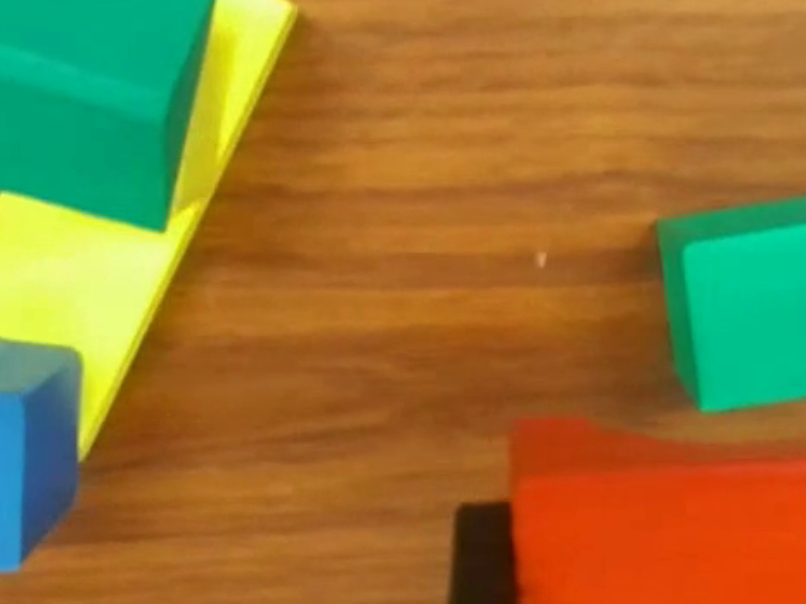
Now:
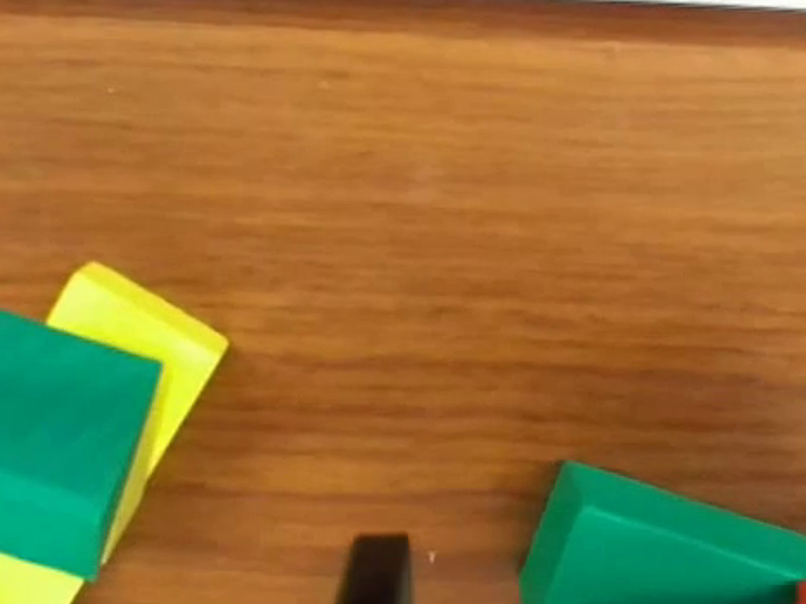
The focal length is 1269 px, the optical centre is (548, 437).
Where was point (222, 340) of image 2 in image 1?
[289, 4]
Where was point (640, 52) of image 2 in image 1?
out of view
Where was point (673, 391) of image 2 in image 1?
out of view
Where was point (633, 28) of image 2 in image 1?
out of view
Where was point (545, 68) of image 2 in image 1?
out of view
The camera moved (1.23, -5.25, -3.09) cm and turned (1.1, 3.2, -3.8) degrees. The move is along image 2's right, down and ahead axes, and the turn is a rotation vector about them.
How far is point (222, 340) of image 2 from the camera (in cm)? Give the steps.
Same point in image 1: (289, 4)
Lens distortion: small
Without the rotation = (289, 4) rotated by (-1.1, -3.2, 3.8) degrees = (245, 7)
Parallax in y = 7 - 340 = -333 px
Pixels from centre = 7 - 437 = -430 px
Depth = (focal length × move down - pixels from centre × move ahead) / parallax = (1269 × (-5.25) - (-430) × (-3.09)) / (-333) = (-6662.25 - 1328.7) / (-333) = -7990.95 / (-333) = 24.0 cm
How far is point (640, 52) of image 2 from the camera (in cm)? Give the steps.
Same point in image 1: out of view, so can't triangulate
Depth by eye ≈ 23.5 cm
